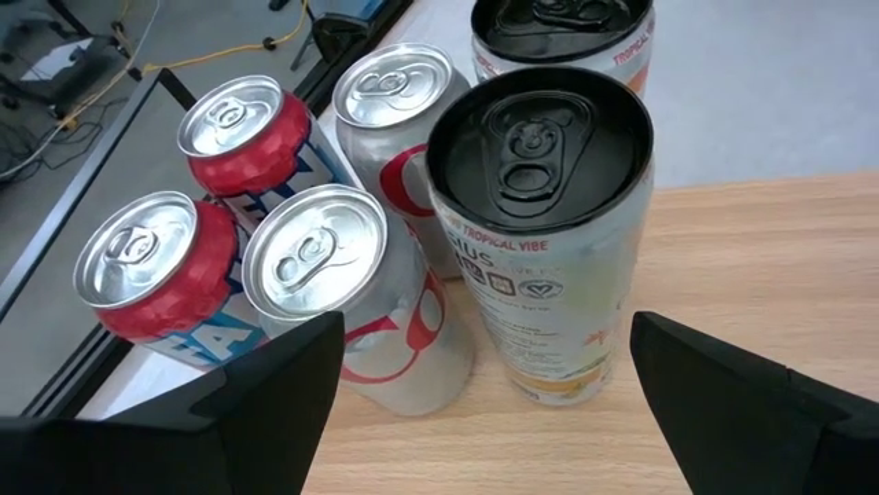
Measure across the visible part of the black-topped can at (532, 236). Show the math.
Actual span ≈ 4.7 cm
Edge pixels: (448, 236), (640, 236)
Span in pixels = 640 − 448 = 192 px
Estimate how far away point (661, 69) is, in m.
0.383
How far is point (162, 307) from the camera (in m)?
0.166
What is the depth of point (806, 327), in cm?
20.8
